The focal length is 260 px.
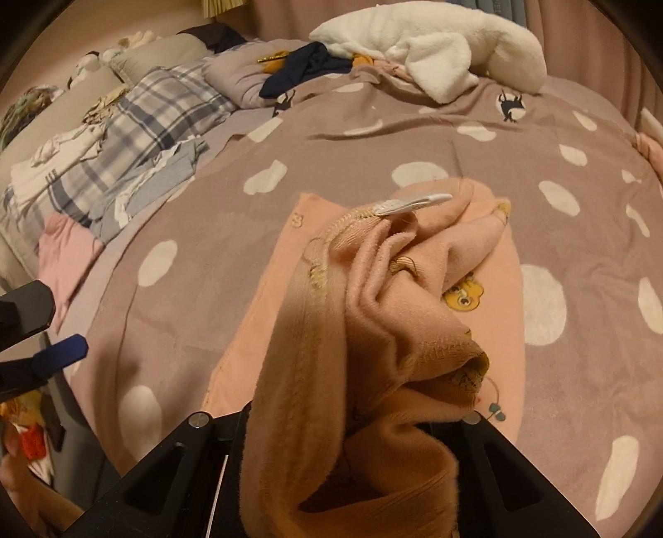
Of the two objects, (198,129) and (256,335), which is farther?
(198,129)

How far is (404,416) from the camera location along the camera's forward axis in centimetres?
6.8

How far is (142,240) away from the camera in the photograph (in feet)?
0.832

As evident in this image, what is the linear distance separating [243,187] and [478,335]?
268mm

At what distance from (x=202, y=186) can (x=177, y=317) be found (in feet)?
0.721

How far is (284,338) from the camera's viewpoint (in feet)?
0.238

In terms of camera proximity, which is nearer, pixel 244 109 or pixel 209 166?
pixel 209 166

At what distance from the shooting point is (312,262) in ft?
0.295

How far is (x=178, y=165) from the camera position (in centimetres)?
38.3

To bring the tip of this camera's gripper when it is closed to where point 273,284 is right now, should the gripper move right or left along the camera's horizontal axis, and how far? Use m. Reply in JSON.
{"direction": "left", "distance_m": 0.038}

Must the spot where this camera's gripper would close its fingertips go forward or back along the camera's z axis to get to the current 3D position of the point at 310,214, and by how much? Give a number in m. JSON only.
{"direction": "forward", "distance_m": 0.067}

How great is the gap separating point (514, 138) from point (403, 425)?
1.284 feet

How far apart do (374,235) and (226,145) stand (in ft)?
1.359

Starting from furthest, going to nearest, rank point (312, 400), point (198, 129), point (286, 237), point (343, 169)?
point (198, 129)
point (343, 169)
point (286, 237)
point (312, 400)

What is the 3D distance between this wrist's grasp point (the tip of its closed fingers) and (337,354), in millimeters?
61

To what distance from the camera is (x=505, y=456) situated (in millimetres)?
48

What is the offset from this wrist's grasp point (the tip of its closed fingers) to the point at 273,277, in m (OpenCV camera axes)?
(-0.039, -0.040, 0.031)

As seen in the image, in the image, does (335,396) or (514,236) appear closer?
(335,396)

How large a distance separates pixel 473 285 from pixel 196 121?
713mm

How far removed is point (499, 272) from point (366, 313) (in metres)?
0.105

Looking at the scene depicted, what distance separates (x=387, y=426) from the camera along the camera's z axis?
0.065 metres

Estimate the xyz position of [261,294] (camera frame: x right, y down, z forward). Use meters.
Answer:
(-0.044, 0.007, 0.153)

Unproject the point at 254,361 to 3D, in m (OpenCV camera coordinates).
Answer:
(-0.041, 0.042, 0.126)

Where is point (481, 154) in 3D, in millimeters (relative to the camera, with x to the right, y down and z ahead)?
(175, -152, 237)

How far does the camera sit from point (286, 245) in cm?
17.9

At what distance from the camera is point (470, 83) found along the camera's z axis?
0.306m

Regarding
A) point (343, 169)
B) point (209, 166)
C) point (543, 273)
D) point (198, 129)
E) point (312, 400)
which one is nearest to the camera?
point (312, 400)
